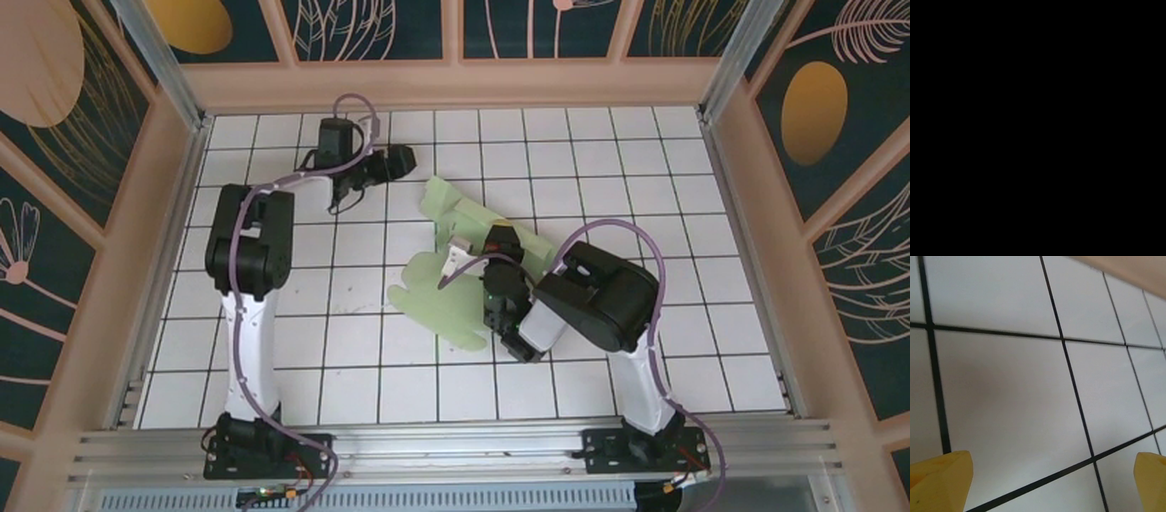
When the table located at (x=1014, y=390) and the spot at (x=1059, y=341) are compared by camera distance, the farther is the spot at (x=1059, y=341).
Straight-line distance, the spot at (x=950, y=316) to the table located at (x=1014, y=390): 2.3 in.
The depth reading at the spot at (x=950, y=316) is 5.1 in.
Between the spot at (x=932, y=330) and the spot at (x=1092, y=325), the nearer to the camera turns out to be the spot at (x=932, y=330).
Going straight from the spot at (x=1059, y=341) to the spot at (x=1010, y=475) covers 4.3 in.
